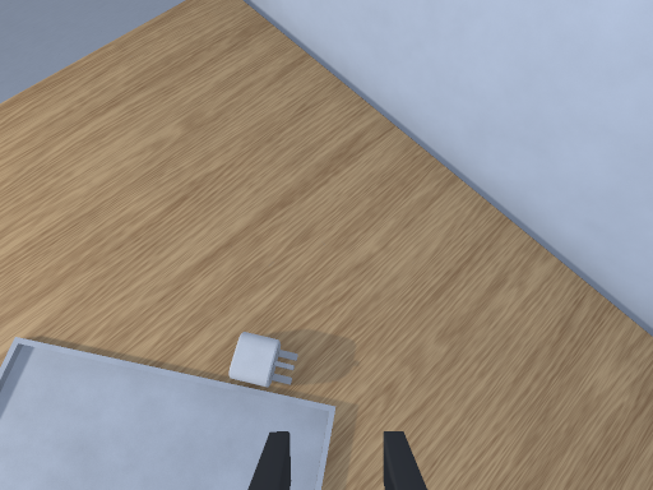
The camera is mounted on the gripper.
[INFO] the plug at (259,360) camera distance: 13.4 in
[INFO] camera proximity the spot at (204,72) vs the spot at (529,239): The spot at (529,239)
[INFO] viewer distance to the spot at (475,377): 14.9 in
[INFO] the spot at (313,134) camera depth: 18.7 in
[INFO] depth of the spot at (637,121): 11.4 in
[INFO] range the spot at (204,72) to the plug at (259,360): 14.9 in
[INFO] the spot at (535,414) z-depth: 14.5 in
[INFO] depth to the spot at (551,212): 16.1 in
